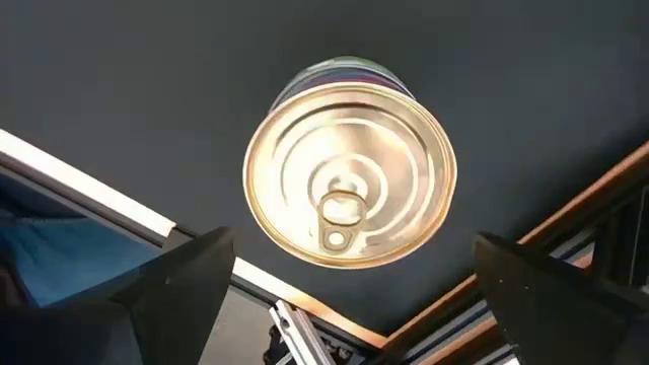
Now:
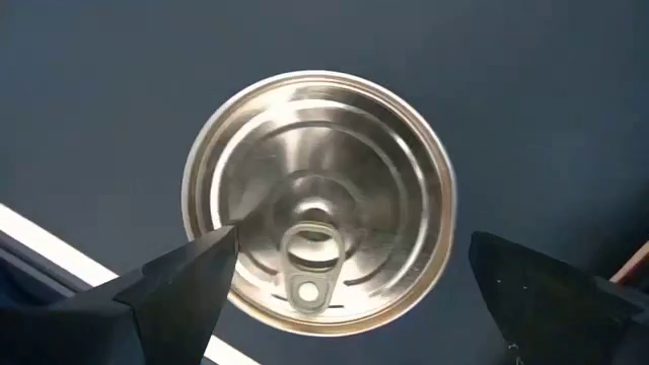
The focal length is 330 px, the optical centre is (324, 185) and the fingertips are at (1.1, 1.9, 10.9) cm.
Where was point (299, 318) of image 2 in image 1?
[327, 256]
